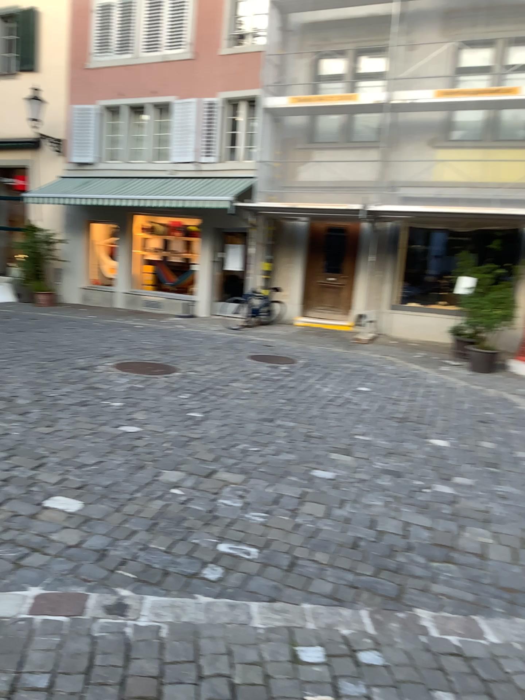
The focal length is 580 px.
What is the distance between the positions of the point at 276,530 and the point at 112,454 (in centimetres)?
139

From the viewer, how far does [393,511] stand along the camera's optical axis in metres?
3.36

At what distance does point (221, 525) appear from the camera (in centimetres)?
299

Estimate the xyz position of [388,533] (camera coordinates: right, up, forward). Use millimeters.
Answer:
(673, -1012, 3074)

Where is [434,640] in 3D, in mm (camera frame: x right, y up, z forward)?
(664, -1139, 2219)

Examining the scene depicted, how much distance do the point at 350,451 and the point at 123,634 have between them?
2.64 metres

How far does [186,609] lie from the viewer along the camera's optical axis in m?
2.24

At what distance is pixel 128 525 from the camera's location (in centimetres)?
288

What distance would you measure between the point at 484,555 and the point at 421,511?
1.66 ft

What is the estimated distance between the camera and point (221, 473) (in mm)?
3719

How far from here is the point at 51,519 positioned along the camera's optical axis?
9.42 ft

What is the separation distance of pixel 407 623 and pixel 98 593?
4.05 ft

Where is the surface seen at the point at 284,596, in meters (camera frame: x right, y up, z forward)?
(0.10, -1.06, 2.41)

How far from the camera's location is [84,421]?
4492 mm

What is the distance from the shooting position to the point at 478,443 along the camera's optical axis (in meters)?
4.95

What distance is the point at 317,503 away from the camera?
338 centimetres
